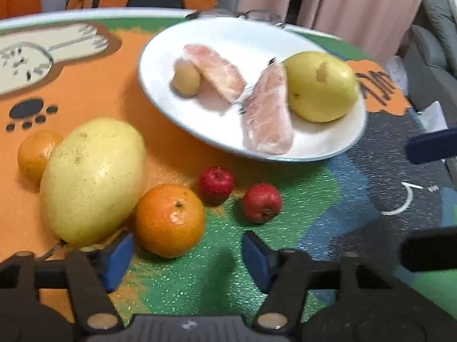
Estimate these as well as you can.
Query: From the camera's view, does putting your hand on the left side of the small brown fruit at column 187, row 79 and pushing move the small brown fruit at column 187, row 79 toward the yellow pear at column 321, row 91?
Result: yes
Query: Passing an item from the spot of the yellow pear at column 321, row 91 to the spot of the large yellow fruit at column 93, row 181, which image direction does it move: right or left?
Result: left
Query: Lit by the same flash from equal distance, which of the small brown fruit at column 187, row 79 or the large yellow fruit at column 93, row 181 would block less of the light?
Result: the small brown fruit
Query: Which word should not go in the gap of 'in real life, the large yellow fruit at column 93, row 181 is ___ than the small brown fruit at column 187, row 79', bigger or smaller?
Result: smaller
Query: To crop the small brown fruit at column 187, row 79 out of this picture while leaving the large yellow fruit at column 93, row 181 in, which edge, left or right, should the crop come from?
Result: right
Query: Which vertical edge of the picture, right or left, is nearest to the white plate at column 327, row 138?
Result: right
